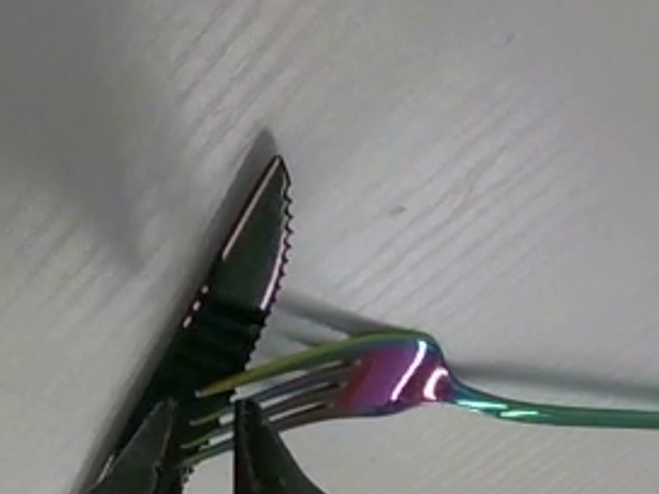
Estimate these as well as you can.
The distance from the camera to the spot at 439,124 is 15.2 centimeters.
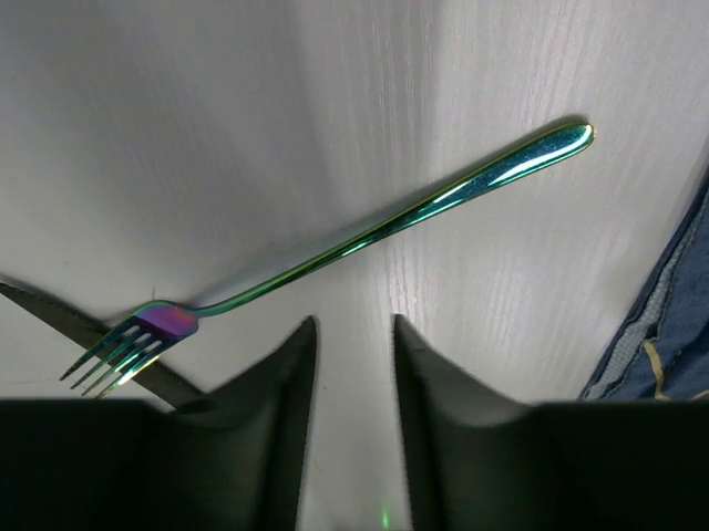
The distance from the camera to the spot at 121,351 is 17.5 centimeters.
